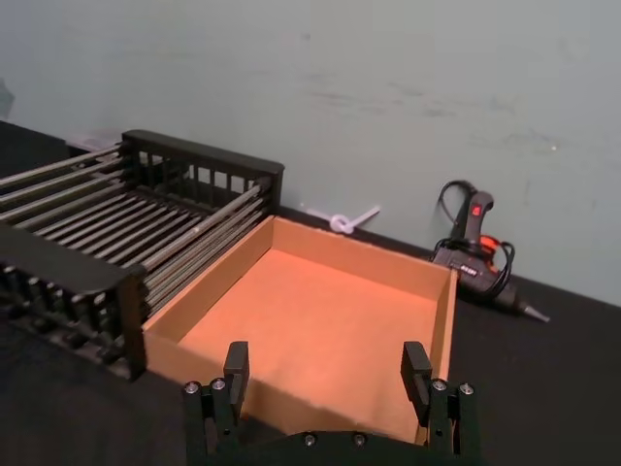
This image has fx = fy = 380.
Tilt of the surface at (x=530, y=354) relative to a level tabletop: 0 degrees
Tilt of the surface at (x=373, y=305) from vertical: 89 degrees
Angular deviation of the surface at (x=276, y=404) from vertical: 1 degree
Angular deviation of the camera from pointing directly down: 61 degrees
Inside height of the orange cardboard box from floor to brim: 3.7 centimeters
